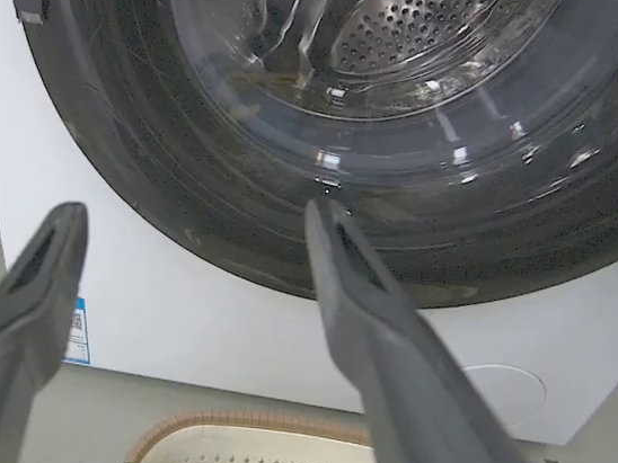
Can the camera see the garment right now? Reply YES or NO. NO
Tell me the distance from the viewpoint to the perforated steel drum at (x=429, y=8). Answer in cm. 40.3
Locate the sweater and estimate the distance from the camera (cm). no sweater in view
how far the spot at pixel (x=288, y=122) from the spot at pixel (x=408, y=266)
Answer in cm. 14.6
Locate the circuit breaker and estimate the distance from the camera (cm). not in this picture
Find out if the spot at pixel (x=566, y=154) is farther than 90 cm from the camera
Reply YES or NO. NO
